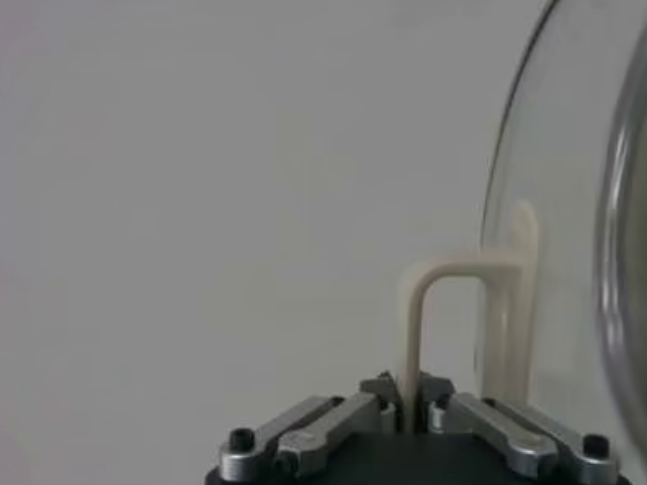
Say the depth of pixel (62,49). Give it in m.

Approximately 0.499 m.

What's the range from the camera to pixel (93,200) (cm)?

Approximately 54.6 cm.

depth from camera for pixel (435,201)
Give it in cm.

Approximately 51.4 cm.

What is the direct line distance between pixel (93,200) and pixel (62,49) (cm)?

Approximately 13.6 cm.

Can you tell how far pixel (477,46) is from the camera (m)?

Approximately 0.457 m.

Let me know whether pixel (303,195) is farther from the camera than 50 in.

Nope.

